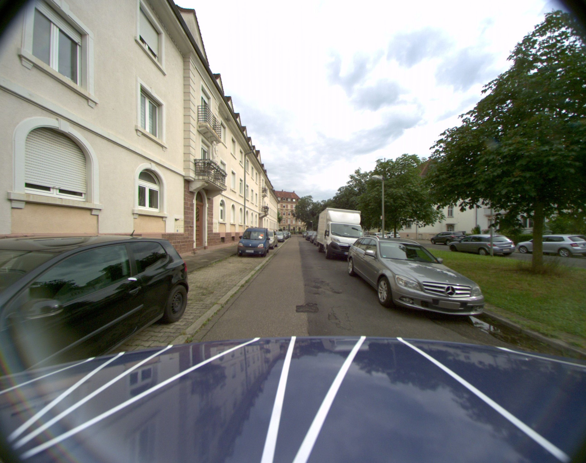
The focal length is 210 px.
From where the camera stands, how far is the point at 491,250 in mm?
11774

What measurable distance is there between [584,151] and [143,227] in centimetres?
1335

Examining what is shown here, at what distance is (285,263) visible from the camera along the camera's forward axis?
10.5 meters

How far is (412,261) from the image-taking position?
597cm

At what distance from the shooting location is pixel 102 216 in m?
6.08

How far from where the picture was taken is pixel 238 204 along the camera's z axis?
19.9 meters

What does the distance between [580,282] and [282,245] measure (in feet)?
66.1

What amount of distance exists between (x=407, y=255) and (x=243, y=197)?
18.6 meters

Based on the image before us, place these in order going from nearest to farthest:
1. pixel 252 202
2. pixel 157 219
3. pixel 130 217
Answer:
pixel 130 217, pixel 157 219, pixel 252 202

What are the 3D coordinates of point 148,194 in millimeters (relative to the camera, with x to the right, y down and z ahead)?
(-6110, -1648, 8654)

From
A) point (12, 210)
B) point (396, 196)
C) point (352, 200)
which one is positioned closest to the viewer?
point (12, 210)

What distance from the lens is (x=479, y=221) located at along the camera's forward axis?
1164 inches

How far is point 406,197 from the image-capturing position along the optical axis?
45.7 feet

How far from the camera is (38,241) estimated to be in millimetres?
4601

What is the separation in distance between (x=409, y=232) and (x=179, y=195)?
137 ft

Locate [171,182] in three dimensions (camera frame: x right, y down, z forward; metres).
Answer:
(-5.56, -2.31, 9.36)

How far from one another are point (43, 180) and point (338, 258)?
10153 millimetres

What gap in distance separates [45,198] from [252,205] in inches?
856

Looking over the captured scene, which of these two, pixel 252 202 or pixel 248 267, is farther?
pixel 252 202

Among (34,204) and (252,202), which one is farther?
(252,202)

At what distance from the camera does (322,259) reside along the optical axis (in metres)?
11.9

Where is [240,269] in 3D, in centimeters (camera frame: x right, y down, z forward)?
(-237, 157, 913)

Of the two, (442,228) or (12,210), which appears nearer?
(12,210)
